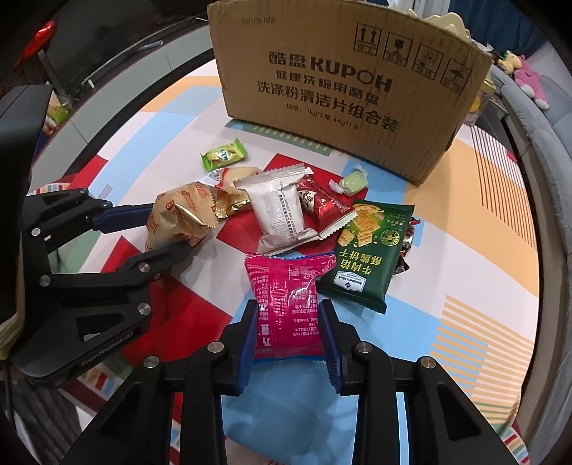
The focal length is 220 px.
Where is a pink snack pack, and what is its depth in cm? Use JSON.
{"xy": [290, 304], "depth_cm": 10.7}
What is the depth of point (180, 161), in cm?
21.0
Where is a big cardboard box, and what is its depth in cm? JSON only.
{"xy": [340, 82], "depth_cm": 13.3}
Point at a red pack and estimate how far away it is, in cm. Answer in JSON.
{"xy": [322, 204], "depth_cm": 15.6}
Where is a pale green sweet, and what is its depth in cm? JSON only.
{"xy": [352, 181], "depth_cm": 17.7}
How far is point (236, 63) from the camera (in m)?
0.149
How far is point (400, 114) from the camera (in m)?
0.132
